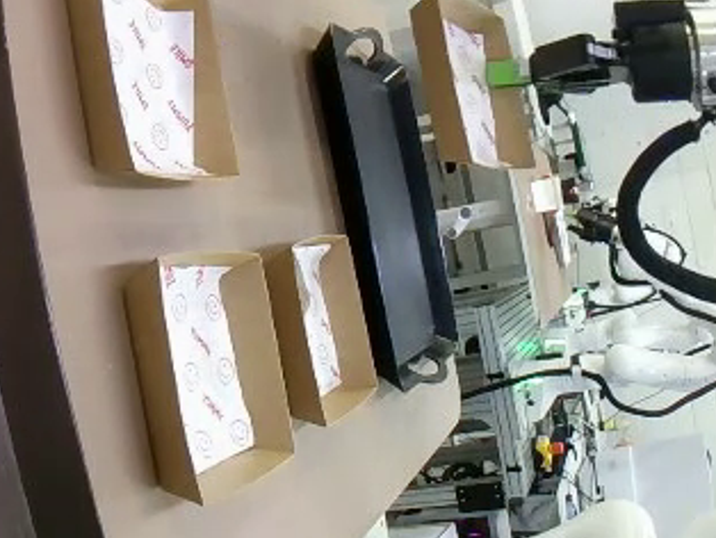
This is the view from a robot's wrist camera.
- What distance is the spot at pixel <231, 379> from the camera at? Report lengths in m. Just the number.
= 0.556
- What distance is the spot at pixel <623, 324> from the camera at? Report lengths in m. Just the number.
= 2.684
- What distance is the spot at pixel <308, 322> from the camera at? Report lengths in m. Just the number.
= 0.690
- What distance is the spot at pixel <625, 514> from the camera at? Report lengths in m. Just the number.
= 0.957
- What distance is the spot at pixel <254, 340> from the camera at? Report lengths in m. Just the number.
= 0.578
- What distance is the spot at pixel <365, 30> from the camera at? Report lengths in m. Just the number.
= 0.970
